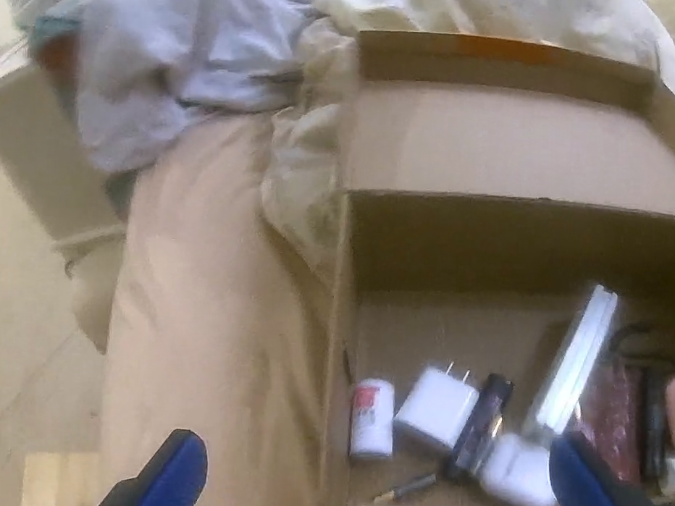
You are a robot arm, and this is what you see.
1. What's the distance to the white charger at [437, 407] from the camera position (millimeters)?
About 269 millimeters.
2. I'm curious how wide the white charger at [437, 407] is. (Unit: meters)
About 0.040 meters.
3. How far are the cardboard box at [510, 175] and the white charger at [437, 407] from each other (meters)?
About 0.154 meters.
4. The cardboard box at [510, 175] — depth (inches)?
About 10.6 inches.
